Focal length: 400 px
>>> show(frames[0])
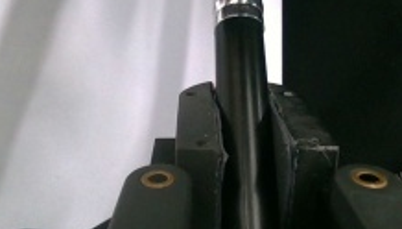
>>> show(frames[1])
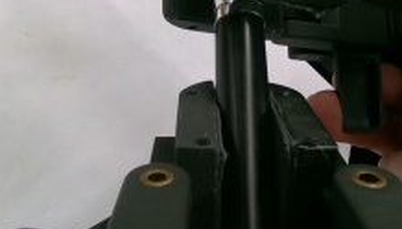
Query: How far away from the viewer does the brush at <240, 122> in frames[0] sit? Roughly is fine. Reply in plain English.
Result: Looks like 9 cm.
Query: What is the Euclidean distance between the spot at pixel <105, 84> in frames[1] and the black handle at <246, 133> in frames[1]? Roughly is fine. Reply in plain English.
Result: Just about 17 cm.
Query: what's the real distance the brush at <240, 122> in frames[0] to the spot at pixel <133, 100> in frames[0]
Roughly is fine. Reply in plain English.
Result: I get 8 cm.
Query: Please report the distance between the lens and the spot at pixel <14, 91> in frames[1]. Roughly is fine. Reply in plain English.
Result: Roughly 19 cm from the viewpoint.
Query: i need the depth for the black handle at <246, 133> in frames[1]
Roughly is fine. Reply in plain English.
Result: The depth is 9 cm.
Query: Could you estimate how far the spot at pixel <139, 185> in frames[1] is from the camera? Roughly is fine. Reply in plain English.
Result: 7 cm from the camera.
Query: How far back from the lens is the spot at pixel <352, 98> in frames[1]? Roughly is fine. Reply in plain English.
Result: Looks like 14 cm.
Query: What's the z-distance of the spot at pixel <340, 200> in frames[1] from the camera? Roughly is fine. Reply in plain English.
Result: About 7 cm from the camera.
